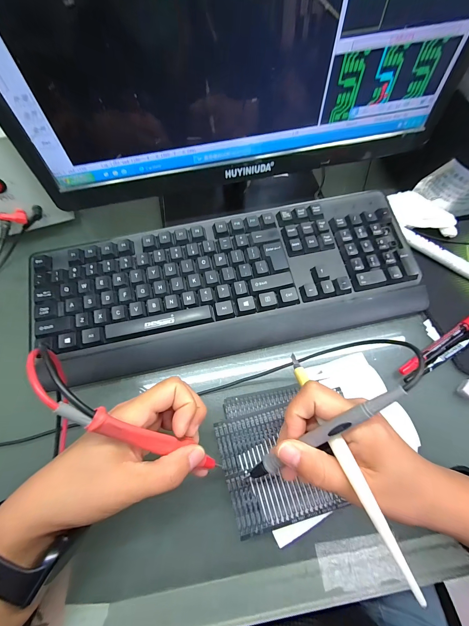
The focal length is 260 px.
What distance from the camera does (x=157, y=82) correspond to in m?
0.57

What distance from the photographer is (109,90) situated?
1.758 ft

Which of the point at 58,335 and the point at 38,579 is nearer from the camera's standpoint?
the point at 38,579

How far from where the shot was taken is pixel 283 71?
1.593 feet

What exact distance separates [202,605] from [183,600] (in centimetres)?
1.6

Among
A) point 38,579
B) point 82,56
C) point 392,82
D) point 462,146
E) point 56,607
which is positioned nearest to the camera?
point 38,579

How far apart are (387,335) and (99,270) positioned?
0.34m

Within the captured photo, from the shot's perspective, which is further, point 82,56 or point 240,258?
point 82,56

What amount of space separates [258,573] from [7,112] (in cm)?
44.6

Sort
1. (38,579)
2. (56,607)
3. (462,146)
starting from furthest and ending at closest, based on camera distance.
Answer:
1. (462,146)
2. (56,607)
3. (38,579)

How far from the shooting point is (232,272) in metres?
0.29

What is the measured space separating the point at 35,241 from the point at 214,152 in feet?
0.88

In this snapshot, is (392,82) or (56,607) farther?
(392,82)

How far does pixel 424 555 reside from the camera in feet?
0.70

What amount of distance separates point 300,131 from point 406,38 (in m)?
0.10

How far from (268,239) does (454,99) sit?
0.783 ft

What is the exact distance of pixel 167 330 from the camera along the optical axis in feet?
0.88

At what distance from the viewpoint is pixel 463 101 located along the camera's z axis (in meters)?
0.28

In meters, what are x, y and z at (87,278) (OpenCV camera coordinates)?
(-0.165, -0.038, 0.281)

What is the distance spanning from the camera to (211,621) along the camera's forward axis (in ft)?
0.66

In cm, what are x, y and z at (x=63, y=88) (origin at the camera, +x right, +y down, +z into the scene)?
(-32.7, -42.5, 48.6)

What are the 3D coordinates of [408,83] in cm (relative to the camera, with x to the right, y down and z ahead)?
(17.1, -22.7, 26.6)

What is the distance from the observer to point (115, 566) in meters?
0.21
